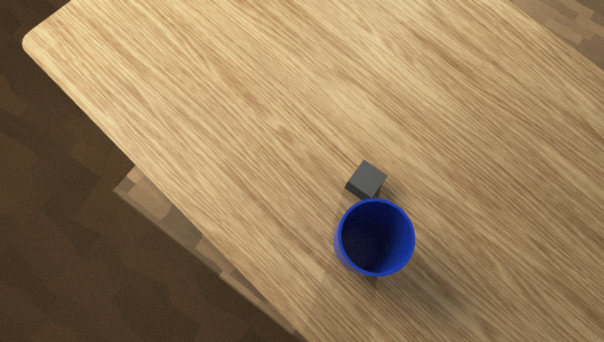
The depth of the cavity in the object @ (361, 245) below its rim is 92 mm.
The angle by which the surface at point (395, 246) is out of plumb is 4 degrees.
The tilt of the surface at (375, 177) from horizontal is 0 degrees.
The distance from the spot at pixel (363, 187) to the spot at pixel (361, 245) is 59 mm.
